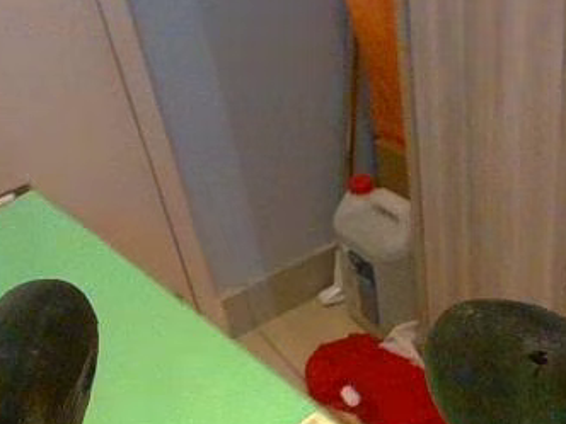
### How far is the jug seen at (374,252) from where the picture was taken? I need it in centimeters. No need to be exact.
~108 cm

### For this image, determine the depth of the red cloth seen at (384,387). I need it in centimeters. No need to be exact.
~108 cm

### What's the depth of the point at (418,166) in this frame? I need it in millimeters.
~903 mm

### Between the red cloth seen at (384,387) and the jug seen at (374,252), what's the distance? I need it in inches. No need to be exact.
~8 in

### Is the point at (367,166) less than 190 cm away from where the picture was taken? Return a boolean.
true

